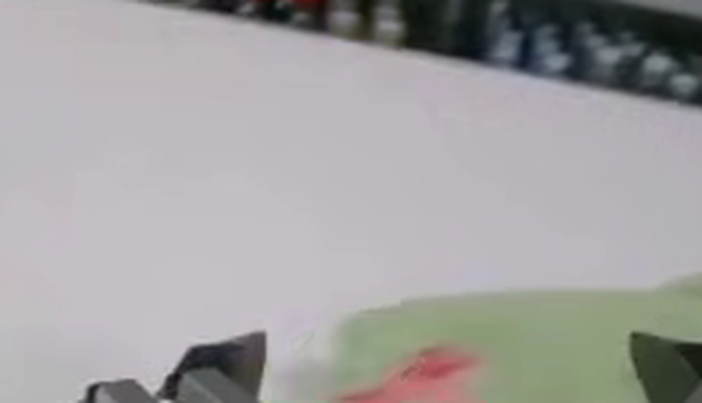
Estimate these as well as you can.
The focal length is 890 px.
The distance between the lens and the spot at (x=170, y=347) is 30.4 cm.
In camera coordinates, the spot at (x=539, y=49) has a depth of 138.7 cm.
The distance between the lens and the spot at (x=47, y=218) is 34.8 cm.
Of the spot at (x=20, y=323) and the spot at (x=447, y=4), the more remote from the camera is the spot at (x=447, y=4).
